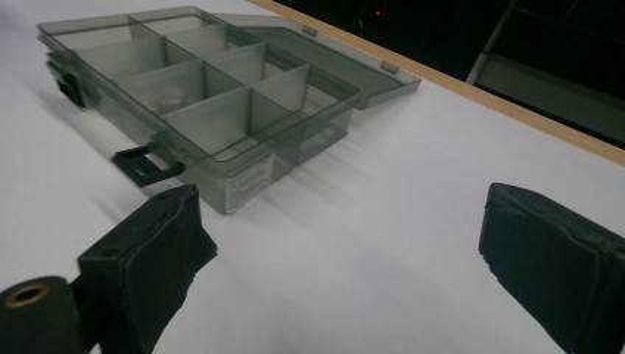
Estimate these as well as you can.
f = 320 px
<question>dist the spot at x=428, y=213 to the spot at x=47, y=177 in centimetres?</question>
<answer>23.1</answer>
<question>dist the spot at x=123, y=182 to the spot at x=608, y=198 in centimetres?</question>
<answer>36.5</answer>
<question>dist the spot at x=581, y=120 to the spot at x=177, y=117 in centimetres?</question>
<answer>179.9</answer>
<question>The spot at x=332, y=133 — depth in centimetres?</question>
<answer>19.9</answer>
